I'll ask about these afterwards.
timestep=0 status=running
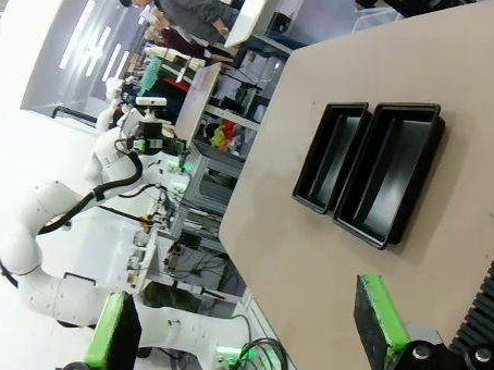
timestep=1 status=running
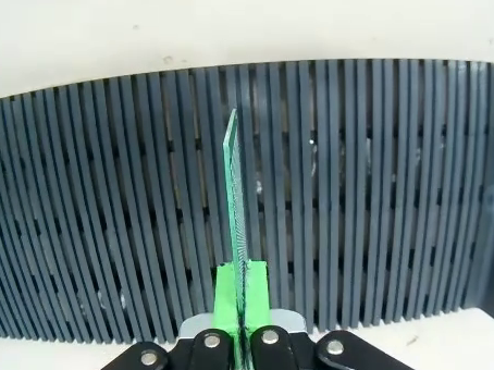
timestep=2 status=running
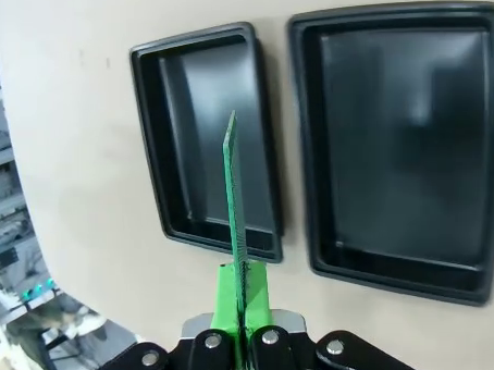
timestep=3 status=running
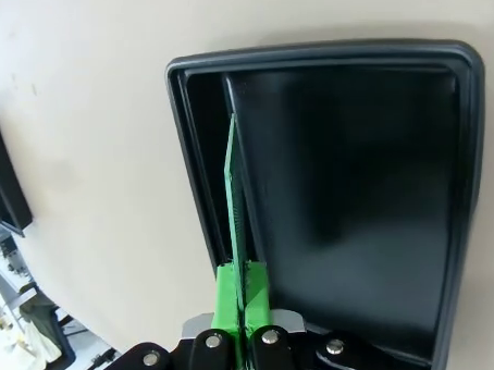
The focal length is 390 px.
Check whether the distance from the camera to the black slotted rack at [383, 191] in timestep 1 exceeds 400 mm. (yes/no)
No.
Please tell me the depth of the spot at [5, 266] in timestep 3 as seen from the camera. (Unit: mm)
Somewhere near 2280 mm.
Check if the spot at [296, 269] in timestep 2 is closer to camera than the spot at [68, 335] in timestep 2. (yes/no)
Yes.
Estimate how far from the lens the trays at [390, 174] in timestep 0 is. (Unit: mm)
Looks like 521 mm.
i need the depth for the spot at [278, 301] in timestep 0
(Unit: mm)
Roughly 695 mm from the viewpoint.
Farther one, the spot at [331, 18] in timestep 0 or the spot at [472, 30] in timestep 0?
The spot at [331, 18] in timestep 0 is the farther one.
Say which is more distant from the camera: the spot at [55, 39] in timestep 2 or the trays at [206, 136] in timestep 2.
The spot at [55, 39] in timestep 2 is more distant.
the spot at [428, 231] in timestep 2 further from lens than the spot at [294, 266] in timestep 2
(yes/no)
No.
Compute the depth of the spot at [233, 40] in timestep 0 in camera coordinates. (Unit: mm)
It's about 2190 mm away.
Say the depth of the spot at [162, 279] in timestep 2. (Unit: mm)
I'd say 478 mm.
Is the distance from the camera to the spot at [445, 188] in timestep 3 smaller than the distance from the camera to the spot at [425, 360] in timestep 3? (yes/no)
Yes.
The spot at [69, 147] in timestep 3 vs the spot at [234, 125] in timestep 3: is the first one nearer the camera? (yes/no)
No.
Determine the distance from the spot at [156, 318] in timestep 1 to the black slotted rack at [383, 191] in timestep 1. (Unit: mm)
approx 167 mm
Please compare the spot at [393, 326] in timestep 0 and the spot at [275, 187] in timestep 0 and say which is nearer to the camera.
the spot at [393, 326] in timestep 0
